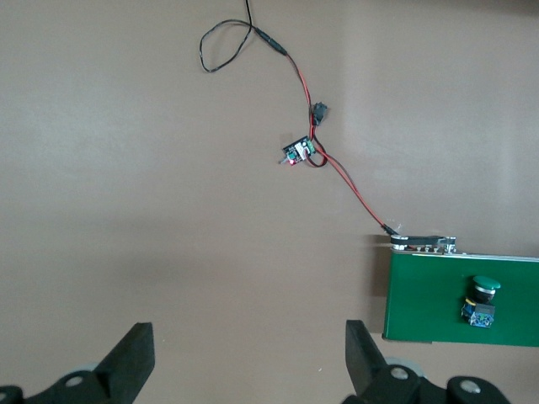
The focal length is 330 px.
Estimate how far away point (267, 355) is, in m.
0.62
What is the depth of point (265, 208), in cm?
59.6
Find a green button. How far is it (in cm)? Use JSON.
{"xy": [489, 284], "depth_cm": 53.3}
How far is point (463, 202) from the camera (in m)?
0.60
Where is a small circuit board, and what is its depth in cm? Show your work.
Location: (298, 151)
Edge pixels: (286, 158), (312, 143)
Size in pixels = √((312 - 286)² + (158 - 143)²) = 30 px
Physical size ≈ 5.3 cm
Distance from the camera = focal length × physical size / size in pixels = 330 × 5.3 / 30 = 58.3 cm
